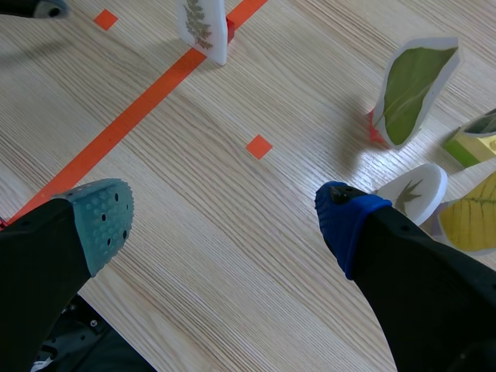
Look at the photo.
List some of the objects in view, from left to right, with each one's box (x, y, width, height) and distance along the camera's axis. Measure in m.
white fern leaf card: [176, 0, 52, 65]; 0.284 m
white fern leaf card: [372, 37, 88, 113]; 0.227 m
green leaf cutout: [383, 47, 75, 99]; 0.236 m
green leaf cutout: [394, 179, 29, 36]; 0.250 m
yellow leaf cutout: [439, 172, 57, 80]; 0.243 m
yellow green block: [443, 127, 53, 40]; 0.298 m

